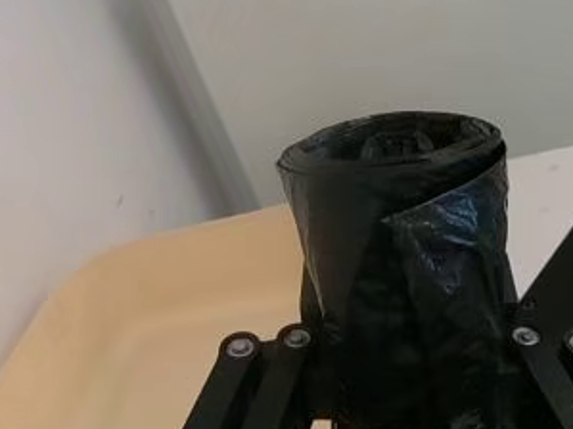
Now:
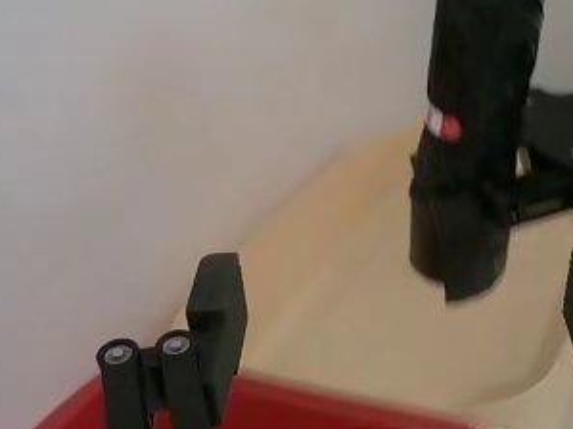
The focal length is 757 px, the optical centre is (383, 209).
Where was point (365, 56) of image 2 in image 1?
[28, 178]
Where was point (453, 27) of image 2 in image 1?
moved
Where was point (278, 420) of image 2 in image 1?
out of view
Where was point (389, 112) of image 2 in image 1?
[86, 227]
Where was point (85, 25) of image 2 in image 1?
out of view
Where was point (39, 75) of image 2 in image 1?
out of view
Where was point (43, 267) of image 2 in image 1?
out of view
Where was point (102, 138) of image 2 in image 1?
out of view
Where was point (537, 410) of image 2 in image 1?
out of view
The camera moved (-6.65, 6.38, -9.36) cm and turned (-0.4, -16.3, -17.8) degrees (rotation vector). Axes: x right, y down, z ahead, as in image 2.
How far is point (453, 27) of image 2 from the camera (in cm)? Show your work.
Same point in image 1: it moved, so can't triangulate
Estimated depth ≈ 29.0 cm
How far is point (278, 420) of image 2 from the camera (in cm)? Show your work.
Same point in image 1: out of view, so can't triangulate
Estimated depth ≈ 41.9 cm
